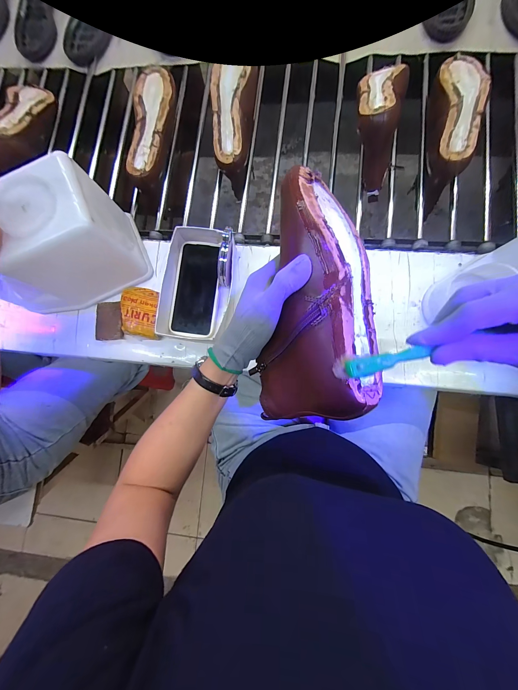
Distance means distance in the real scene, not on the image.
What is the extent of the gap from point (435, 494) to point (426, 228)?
42.03 inches

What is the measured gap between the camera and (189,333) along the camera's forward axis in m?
0.451

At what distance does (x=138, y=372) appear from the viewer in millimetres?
692

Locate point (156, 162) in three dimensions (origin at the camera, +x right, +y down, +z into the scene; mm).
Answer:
(-199, -356, 504)

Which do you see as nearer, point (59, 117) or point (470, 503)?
point (59, 117)

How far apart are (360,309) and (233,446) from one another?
1.277 ft

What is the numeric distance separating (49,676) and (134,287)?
1.509 ft

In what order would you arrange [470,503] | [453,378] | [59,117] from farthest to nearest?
[470,503], [59,117], [453,378]

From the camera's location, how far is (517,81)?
0.519 meters

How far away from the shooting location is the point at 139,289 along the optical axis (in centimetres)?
46.9

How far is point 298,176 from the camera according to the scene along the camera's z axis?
0.791ft

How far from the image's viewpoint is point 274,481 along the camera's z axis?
0.798ft

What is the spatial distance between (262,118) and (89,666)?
942mm

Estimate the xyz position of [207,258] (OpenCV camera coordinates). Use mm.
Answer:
(-90, -152, 457)

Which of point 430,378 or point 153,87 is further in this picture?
point 153,87

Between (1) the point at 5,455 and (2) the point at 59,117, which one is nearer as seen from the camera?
(1) the point at 5,455

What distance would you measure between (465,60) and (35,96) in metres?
0.852

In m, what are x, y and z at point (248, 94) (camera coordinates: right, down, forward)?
(-0.021, -0.486, 0.501)

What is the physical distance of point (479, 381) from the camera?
417 mm

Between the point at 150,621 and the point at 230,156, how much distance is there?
24.89 inches

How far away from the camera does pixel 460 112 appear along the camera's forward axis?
17.74 inches

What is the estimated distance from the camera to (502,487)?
106.1 cm

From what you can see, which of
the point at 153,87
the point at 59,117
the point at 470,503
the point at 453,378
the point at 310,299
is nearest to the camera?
the point at 310,299
